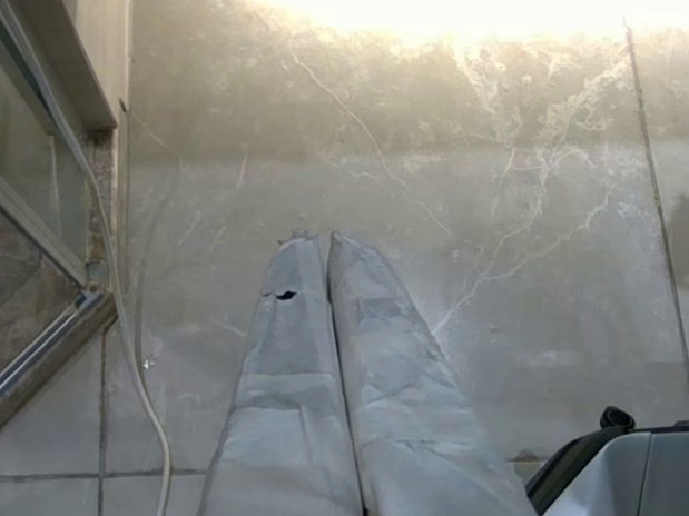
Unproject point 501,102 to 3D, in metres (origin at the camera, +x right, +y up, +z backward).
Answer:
(0.171, 0.172, -0.851)

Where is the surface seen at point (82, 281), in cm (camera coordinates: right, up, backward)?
(-25.3, -2.4, -67.7)

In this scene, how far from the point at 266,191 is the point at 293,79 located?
5.53 inches

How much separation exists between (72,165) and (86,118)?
2.87 inches

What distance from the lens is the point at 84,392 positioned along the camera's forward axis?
0.705m

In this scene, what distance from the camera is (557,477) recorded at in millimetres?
496

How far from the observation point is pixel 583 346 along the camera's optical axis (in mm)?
774

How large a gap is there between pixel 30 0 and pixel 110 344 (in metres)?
0.341

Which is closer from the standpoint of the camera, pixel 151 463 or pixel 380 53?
pixel 151 463

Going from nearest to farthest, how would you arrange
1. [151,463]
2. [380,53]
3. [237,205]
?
[151,463], [237,205], [380,53]

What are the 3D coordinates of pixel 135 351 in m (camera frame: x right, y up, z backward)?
(-0.216, -0.098, -0.724)

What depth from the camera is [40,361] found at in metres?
0.675

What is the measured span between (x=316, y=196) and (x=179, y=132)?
17.0cm

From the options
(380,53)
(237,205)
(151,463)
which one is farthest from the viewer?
(380,53)

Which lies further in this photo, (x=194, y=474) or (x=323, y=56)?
(x=323, y=56)

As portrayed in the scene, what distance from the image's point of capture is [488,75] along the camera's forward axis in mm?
860

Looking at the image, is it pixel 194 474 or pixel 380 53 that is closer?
pixel 194 474

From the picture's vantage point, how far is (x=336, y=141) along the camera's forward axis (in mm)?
819

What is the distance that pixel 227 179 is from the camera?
79.4 centimetres

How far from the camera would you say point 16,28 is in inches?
20.74

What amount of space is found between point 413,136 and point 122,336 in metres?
0.385

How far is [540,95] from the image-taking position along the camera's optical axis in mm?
859

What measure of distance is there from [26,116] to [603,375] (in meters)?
0.599
